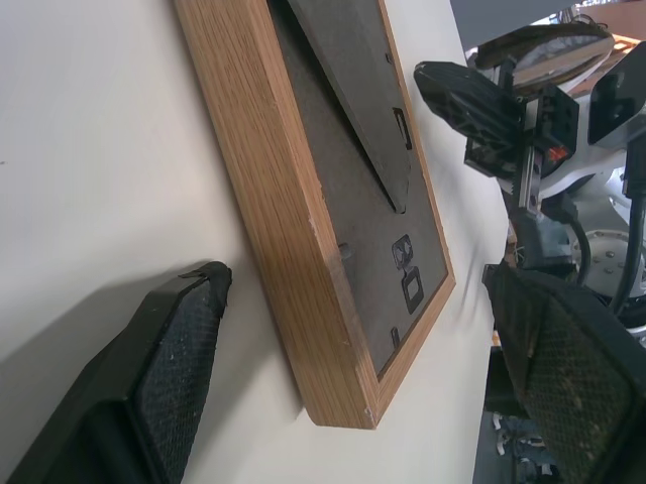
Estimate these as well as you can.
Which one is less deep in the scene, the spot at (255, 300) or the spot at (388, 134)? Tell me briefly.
The spot at (255, 300), by the look of it.

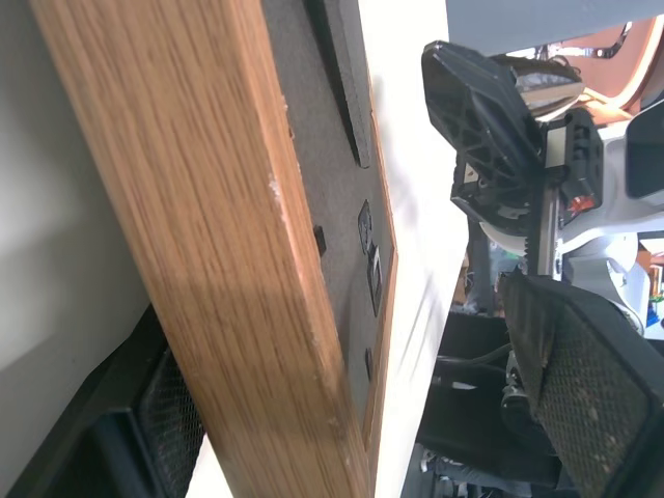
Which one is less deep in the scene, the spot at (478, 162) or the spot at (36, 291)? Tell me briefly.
The spot at (36, 291), by the look of it.

